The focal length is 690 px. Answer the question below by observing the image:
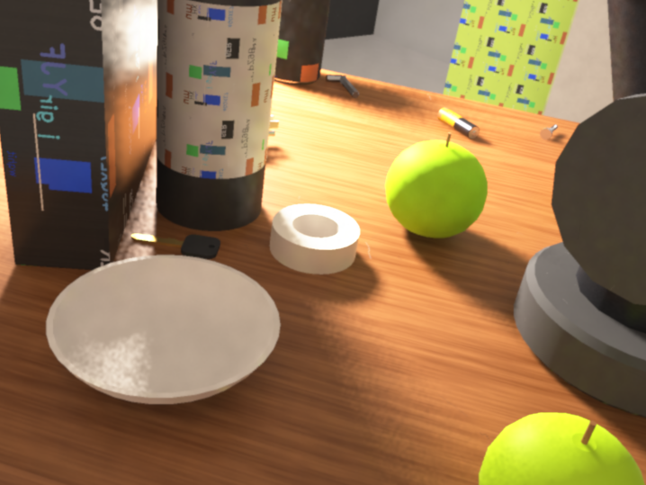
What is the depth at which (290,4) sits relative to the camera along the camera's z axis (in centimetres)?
70.5

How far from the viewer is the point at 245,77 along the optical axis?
0.419 metres

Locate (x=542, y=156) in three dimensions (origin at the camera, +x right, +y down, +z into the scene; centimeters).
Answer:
(21.3, -8.4, 66.9)

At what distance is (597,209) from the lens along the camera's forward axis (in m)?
0.350

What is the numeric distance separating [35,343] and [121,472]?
9.8 centimetres

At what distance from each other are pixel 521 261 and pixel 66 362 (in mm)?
317

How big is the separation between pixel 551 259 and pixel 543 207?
156 mm

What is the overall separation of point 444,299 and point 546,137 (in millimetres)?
343

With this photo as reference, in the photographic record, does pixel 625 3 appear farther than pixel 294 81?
No

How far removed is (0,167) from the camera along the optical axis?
50.5 cm

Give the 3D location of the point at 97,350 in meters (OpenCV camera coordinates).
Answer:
(-0.113, 0.054, 0.344)

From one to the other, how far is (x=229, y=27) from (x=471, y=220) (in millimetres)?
207

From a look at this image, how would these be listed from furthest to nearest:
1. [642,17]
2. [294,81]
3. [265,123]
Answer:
1. [294,81]
2. [265,123]
3. [642,17]

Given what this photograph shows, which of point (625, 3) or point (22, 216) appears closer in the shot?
point (625, 3)

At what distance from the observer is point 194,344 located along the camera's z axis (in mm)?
361

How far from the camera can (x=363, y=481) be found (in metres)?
0.304

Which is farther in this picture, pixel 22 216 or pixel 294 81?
pixel 294 81

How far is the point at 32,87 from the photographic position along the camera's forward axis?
0.350 meters

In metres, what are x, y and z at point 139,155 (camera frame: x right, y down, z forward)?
(-0.132, -0.063, 0.492)

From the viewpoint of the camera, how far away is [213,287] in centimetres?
38.5

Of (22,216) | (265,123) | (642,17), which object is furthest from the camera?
(265,123)

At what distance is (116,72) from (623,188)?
0.276m

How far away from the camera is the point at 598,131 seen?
339 mm
